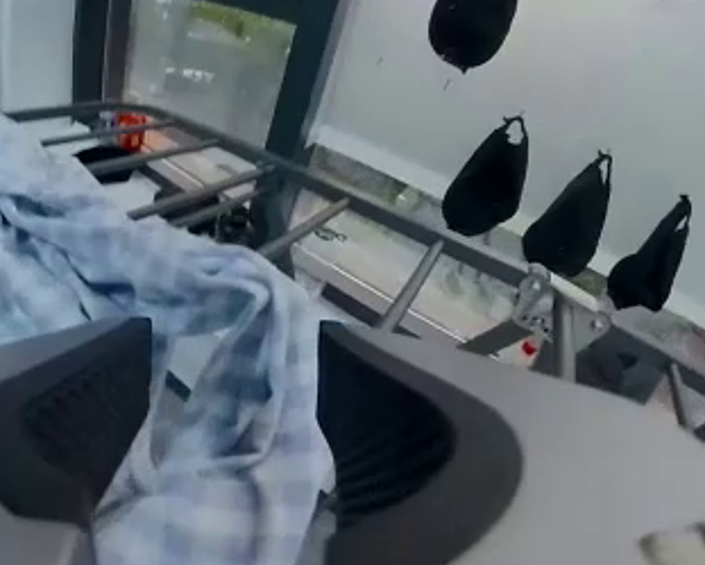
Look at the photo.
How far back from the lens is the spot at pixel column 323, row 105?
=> 678 millimeters
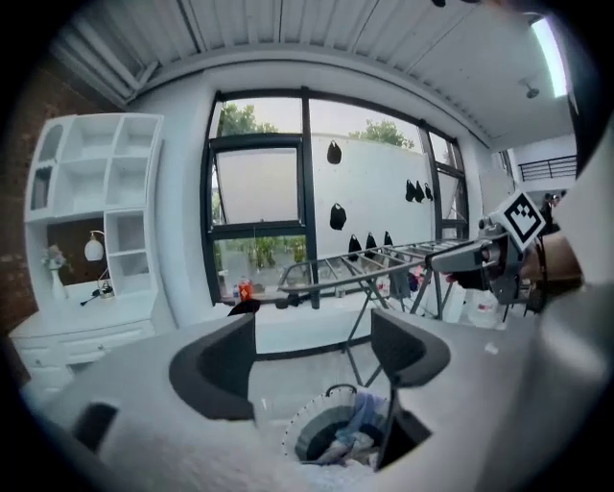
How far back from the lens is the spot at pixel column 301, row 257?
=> 1321 millimeters
